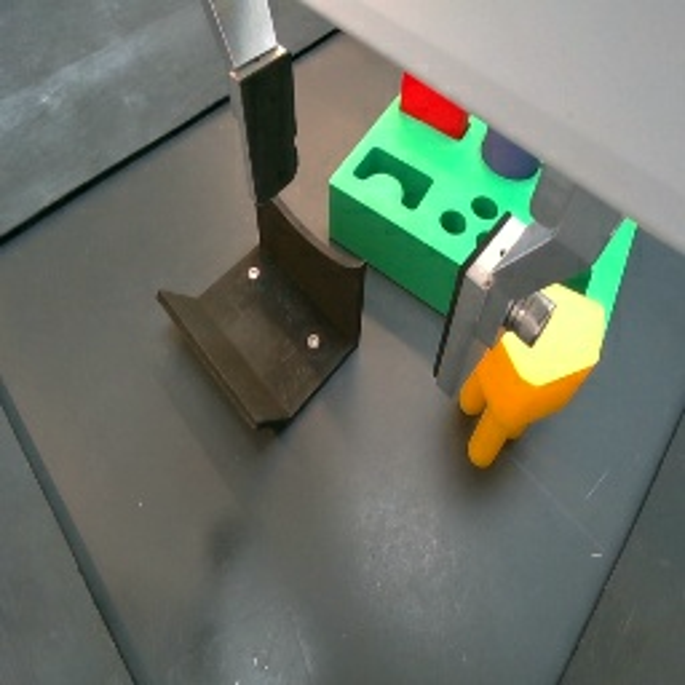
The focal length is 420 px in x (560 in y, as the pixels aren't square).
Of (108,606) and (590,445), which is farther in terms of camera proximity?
(590,445)

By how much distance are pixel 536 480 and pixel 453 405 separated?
69 millimetres

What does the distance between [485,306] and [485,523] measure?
0.207 meters

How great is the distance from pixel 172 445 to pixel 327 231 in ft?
0.657

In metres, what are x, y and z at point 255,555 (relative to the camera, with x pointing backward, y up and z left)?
(-0.272, -0.104, 0.052)

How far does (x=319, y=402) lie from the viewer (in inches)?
12.62

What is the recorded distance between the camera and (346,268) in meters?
0.293

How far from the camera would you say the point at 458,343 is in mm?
127

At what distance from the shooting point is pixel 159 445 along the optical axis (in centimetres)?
30.3

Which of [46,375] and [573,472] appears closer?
[573,472]

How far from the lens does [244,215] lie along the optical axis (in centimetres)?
40.6

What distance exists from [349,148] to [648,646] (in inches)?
15.52

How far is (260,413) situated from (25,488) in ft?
0.514

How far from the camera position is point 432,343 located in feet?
1.135

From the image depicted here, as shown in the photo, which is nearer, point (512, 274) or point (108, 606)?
point (512, 274)

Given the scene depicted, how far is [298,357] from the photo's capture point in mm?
330

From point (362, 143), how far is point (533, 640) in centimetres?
31.6

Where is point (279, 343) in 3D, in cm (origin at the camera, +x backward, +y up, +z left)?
(-33.5, -0.1, 4.4)

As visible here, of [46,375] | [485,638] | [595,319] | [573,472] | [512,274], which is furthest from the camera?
[46,375]

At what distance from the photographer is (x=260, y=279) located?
1.191 ft

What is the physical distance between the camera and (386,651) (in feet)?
0.818

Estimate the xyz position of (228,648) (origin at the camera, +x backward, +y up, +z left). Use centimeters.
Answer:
(-24.8, -13.8, 6.3)

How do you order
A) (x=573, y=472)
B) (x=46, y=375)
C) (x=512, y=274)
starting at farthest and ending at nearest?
(x=46, y=375) > (x=573, y=472) > (x=512, y=274)
